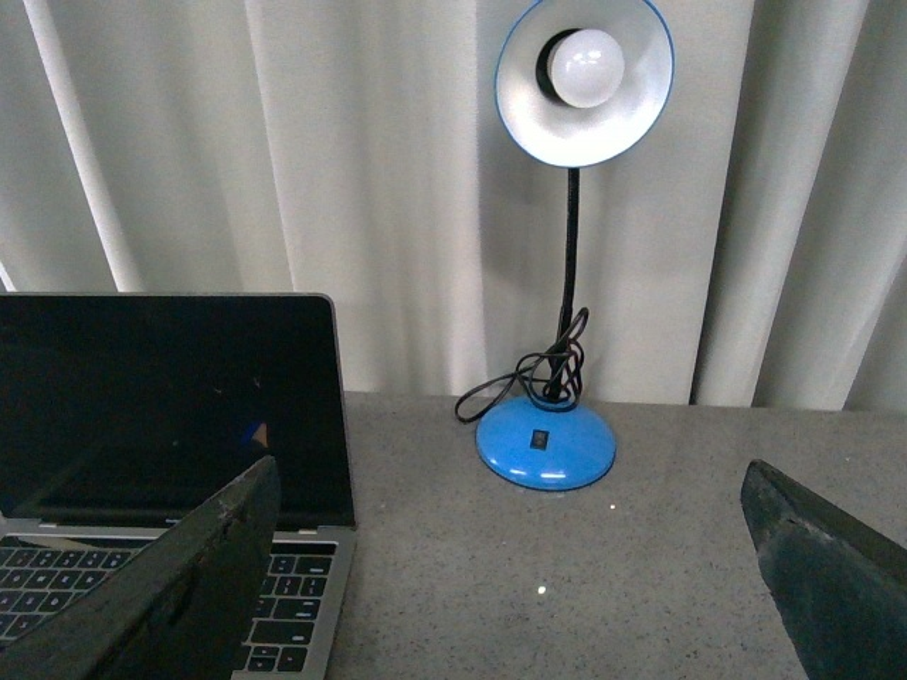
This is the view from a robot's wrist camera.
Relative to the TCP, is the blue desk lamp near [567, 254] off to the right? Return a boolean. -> True
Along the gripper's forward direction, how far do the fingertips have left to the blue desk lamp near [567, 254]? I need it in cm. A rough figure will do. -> 40
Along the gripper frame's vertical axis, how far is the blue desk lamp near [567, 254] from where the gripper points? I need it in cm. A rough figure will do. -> 11 down
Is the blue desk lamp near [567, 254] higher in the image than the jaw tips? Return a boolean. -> True
